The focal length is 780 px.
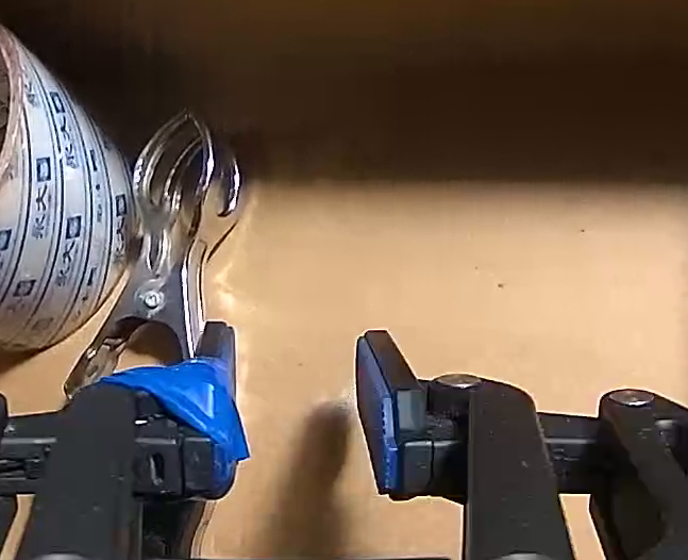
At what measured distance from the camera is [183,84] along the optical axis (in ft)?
0.694

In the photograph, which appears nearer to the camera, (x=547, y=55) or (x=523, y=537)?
(x=523, y=537)

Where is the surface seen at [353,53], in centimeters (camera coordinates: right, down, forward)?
(0.3, -5.7, 19.5)

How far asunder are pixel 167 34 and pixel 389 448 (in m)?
0.135

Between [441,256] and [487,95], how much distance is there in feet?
0.141

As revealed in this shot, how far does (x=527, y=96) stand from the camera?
7.47 inches

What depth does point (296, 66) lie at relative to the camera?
20.3cm

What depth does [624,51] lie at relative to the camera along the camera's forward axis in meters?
0.182

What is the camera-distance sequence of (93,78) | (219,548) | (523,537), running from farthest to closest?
(93,78) > (219,548) > (523,537)

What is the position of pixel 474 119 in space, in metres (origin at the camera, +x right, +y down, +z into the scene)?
(0.033, -0.039, 0.192)

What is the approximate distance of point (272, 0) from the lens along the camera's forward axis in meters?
0.176

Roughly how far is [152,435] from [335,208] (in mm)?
112

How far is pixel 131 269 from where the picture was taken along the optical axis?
8.12 inches

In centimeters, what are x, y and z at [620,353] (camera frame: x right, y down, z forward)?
(6.1, 1.8, 16.8)

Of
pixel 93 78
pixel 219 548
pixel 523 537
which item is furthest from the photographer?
pixel 93 78

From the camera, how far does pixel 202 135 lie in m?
0.186

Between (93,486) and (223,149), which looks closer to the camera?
(93,486)

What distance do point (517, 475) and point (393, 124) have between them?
0.135 metres

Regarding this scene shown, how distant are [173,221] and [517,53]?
0.096 meters

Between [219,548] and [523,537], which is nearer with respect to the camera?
[523,537]

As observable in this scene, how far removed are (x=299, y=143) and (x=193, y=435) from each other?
0.121m

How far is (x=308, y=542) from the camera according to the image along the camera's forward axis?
0.574ft

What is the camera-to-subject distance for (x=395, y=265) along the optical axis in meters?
0.188
